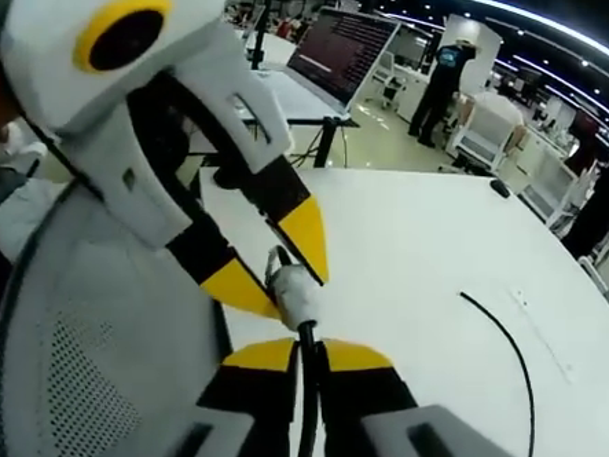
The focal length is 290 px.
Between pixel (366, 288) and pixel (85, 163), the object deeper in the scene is pixel (366, 288).
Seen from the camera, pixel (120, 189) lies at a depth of 9.4 centimetres.
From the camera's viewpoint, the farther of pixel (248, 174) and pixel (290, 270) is pixel (290, 270).
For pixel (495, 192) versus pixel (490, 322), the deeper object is pixel (495, 192).
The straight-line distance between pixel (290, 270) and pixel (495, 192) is 109.5 centimetres.
